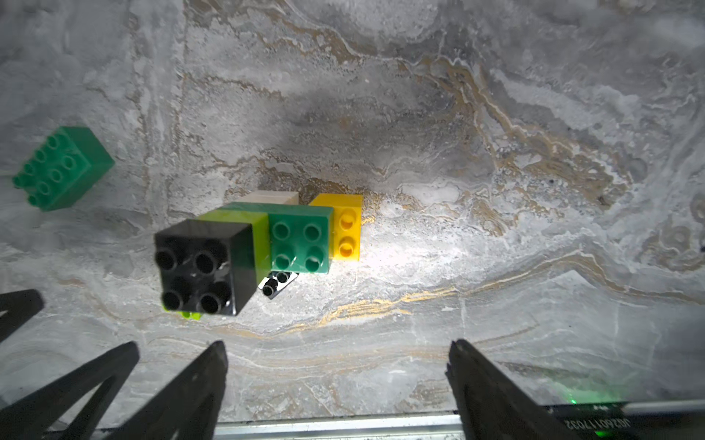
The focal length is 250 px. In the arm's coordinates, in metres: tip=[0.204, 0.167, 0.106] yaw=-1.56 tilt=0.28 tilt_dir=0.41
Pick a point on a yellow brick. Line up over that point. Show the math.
Yellow brick: pixel (346, 204)
Where the gripper would land: (358, 256)
Offset right in the picture ≈ -0.007 m
Offset up in the picture ≈ 0.044 m
Picture right, in the arm's axes = (cos(yaw), sin(yaw)) = (cos(-1.56), sin(-1.56)) = (0.011, -1.000)
Picture up, in the arm's axes = (-sin(yaw), cos(yaw)) = (1.000, 0.011)
Move = offset right × picture right + offset up × picture up = -0.007 × (0.011, -1.000) + 0.044 × (1.000, 0.011) = (0.044, 0.007) m
Goal = tip + move = (0.204, 0.167) + (0.044, 0.007) = (0.248, 0.174) m
Distance to move = √(0.044² + 0.007²) = 0.045 m
Already lined up (within 0.02 m)? 0.045 ≥ 0.02, so no
